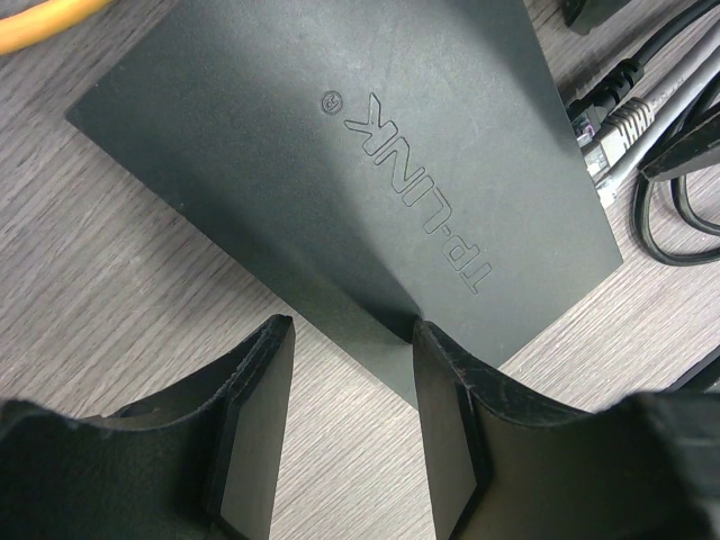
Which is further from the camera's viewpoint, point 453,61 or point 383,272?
point 383,272

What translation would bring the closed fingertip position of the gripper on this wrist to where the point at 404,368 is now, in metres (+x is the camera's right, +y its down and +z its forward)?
(0.019, 0.016, 0.008)

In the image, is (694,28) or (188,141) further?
(694,28)

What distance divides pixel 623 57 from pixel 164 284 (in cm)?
17.7

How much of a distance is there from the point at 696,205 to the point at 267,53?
0.21m

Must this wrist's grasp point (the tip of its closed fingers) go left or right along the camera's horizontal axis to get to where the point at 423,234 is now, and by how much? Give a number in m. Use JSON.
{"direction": "right", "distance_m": 0.022}

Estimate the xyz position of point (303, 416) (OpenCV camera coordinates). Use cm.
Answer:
(-2.5, 6.2, 19.0)

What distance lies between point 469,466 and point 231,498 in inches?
1.65

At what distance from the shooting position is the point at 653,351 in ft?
0.86

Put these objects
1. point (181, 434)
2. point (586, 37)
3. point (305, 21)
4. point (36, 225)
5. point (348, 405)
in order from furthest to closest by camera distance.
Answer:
1. point (348, 405)
2. point (586, 37)
3. point (36, 225)
4. point (305, 21)
5. point (181, 434)

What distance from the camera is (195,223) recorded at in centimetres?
10.8

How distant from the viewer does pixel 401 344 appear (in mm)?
151

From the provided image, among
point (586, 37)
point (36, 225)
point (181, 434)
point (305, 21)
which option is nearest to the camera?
point (181, 434)

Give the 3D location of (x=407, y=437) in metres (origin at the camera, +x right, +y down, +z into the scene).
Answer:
(0.023, 0.083, 0.221)

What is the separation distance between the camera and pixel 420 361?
0.429ft

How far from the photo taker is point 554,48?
14.6cm

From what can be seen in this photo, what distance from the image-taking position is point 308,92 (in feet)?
0.34

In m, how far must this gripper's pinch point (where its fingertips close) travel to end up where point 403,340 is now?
0.02

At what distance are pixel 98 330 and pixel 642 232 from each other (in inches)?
8.79

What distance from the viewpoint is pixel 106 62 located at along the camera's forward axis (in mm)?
108

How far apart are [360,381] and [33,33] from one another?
156mm

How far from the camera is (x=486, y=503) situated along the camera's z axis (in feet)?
0.22

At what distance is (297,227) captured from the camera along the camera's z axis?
118mm

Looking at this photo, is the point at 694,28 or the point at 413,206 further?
the point at 694,28

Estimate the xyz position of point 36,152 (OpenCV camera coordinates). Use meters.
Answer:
(-0.083, -0.031, 0.112)

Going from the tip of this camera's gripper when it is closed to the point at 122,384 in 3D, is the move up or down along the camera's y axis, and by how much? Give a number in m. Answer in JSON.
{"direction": "down", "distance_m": 0.021}

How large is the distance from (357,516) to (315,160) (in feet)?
0.68
